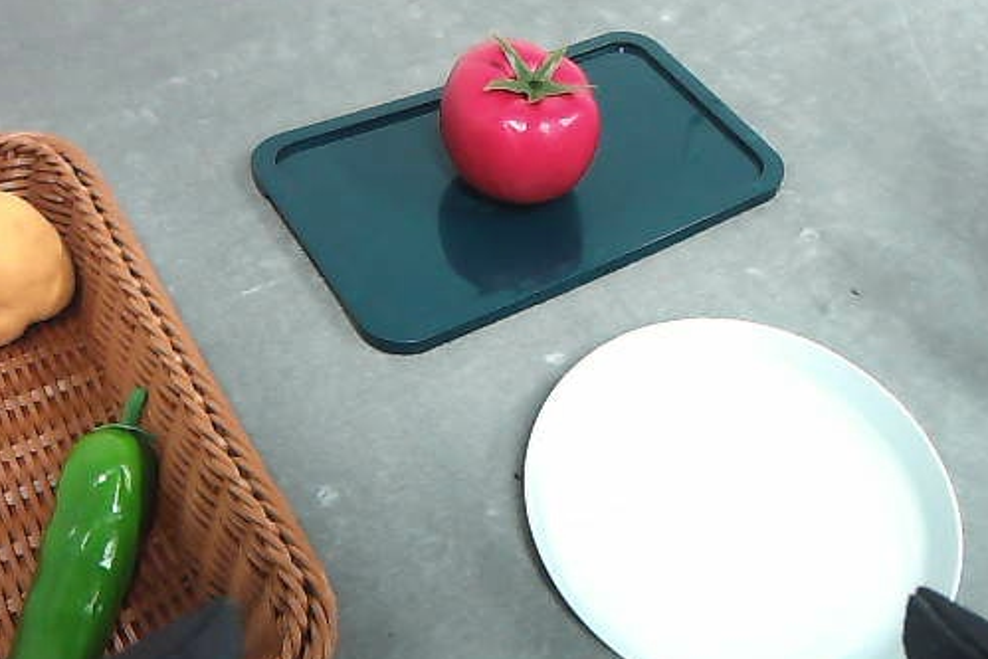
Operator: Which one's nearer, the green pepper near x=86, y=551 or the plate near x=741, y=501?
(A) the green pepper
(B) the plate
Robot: A
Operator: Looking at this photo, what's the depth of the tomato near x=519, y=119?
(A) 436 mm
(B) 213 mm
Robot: A
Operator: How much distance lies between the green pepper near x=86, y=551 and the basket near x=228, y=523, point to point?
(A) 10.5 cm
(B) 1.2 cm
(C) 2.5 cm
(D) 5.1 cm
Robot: D
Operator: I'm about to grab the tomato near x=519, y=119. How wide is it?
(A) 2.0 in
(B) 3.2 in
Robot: B
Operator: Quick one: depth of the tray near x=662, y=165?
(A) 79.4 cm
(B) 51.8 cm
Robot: B
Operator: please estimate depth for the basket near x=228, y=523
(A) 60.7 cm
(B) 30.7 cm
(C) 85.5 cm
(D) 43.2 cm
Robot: B
